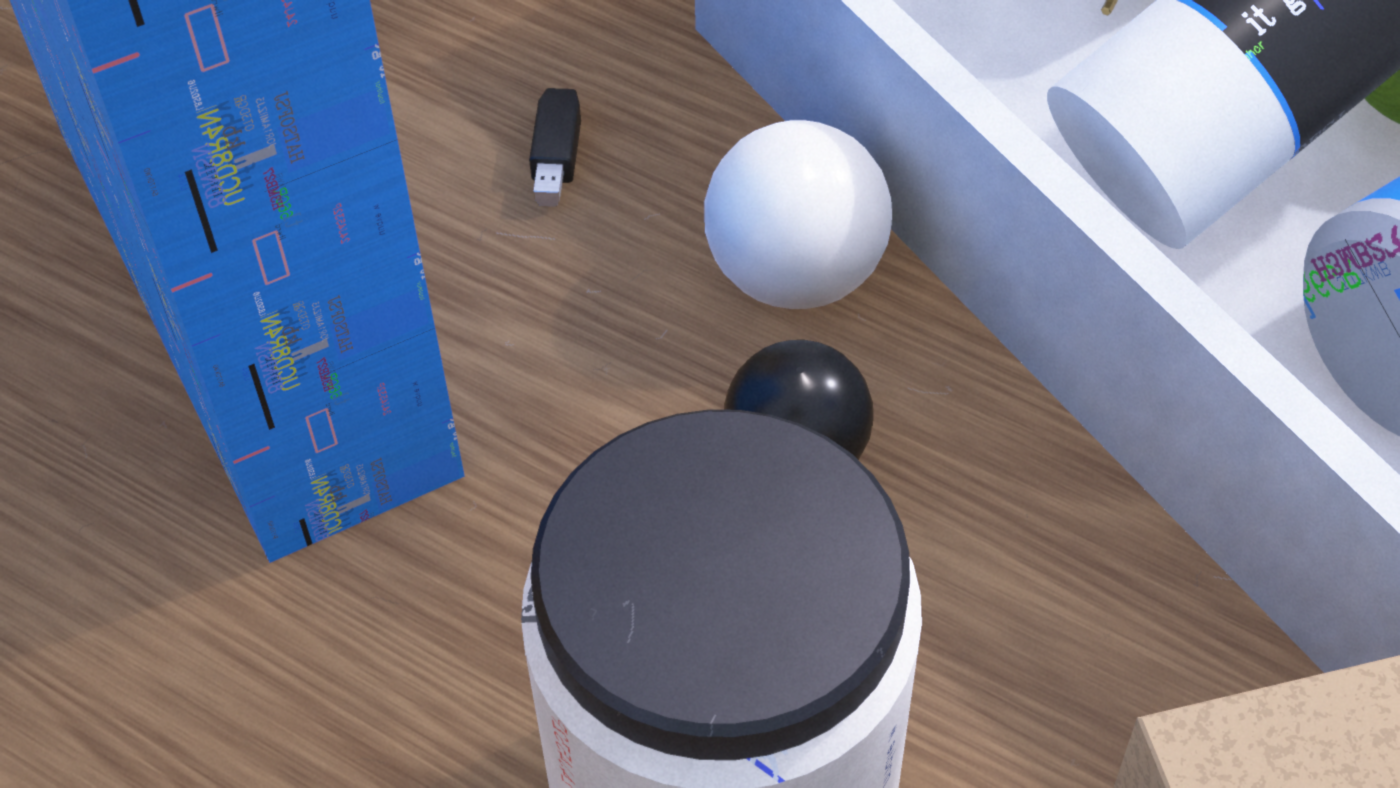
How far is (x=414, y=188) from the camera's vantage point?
0.676 metres

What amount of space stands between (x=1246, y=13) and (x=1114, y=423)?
0.395ft

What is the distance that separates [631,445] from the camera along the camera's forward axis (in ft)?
1.524

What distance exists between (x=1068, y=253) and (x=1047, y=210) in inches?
0.52

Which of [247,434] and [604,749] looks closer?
[604,749]

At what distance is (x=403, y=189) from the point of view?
0.505 metres

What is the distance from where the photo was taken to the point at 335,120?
47.7 cm

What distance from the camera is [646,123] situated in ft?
2.266

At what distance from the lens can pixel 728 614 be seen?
43.9 cm

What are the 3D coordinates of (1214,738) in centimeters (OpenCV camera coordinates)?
(11.6, 7.8, 47.0)

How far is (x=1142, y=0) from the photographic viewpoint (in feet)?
2.349

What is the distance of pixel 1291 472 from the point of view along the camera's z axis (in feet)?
1.752

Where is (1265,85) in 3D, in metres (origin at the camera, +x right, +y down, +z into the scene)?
(0.155, -0.085, 0.572)

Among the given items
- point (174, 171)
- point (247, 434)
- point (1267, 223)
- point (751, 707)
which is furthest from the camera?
point (1267, 223)

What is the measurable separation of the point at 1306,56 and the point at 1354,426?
4.43 inches

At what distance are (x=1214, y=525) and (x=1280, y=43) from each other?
5.28 inches

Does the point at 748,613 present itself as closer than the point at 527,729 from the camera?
Yes
